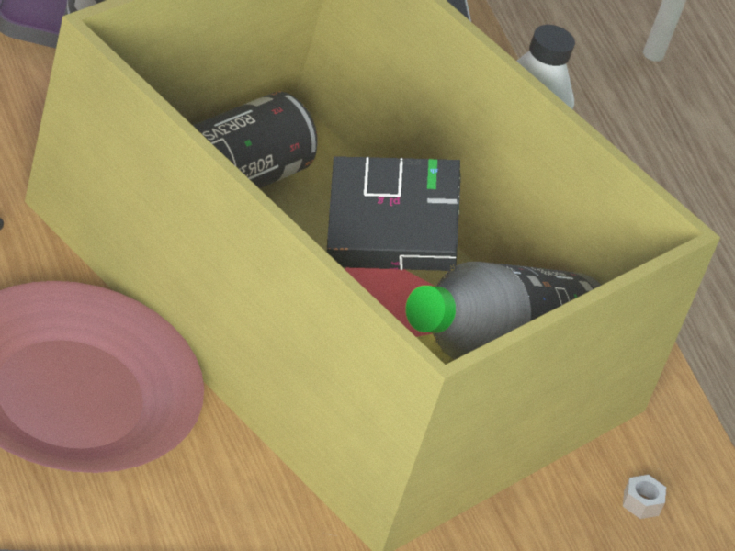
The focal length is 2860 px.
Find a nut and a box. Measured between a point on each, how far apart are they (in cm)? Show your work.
Nut: pixel (648, 490), depth ≈ 194.6 cm
Box: pixel (394, 213), depth ≈ 186.2 cm
Offset in the image plane ≈ 25.5 cm
Depth offset = 194.6 - 186.2 = 8.4 cm
Distance = √(offset in the image plane² + depth offset²) = √(25.5² + 8.4²) = 26.8 cm
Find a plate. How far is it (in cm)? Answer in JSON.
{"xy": [92, 378], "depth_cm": 190.2}
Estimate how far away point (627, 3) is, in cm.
380.7
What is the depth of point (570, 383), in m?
1.882
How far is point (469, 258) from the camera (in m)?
2.078
